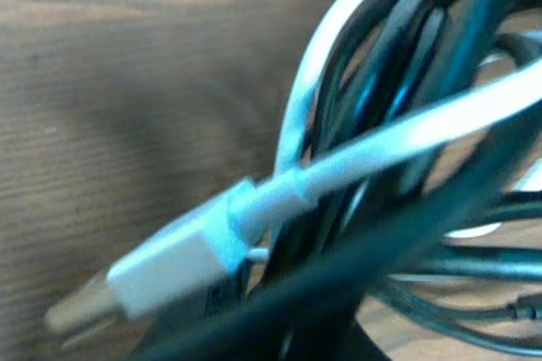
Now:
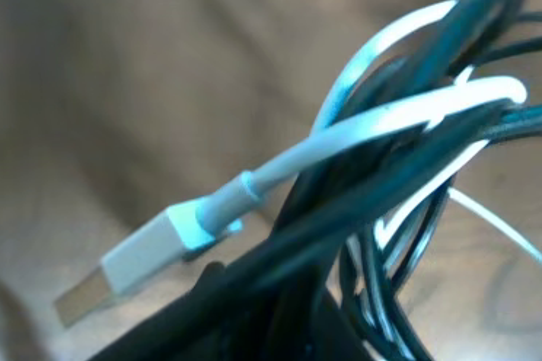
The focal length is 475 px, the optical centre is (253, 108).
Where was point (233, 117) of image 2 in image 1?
[192, 182]
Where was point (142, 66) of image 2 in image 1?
[57, 151]
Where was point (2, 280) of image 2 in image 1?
out of view
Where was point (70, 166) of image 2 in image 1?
out of view
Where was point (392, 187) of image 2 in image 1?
on the gripper
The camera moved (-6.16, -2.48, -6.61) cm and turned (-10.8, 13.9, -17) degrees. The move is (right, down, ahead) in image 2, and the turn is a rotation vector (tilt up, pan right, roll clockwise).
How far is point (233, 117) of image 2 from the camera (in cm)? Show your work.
Match in image 1: (192, 182)
Lens distortion: small
With the camera's turn undone = (192, 182) rotated by (10.8, -13.9, 17) degrees = (64, 55)
Disparity in x = 64 - 233 = -169 px
Pixels from centre = 64 - 253 = -189 px
Depth = (focal length * move right - pixels from centre * move ahead) / disparity = (475 * (-6.16) - (-189) * (-6.61)) / (-169) = (-2926 - 1249.29) / (-169) = -4175.29 / (-169) = 24.7 cm
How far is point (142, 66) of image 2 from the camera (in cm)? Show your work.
Match in image 1: (57, 151)
Lens distortion: small
With the camera's turn undone = (57, 151) rotated by (10.8, -13.9, 17) degrees = (-89, -26)
Disparity in x = -89 - 142 = -231 px
Pixels from centre = -89 - 253 = -342 px
Depth = (focal length * move right - pixels from centre * move ahead) / disparity = (475 * (-6.16) - (-342) * (-6.61)) / (-231) = (-2926 - 2260.62) / (-231) = -5186.62 / (-231) = 22.5 cm
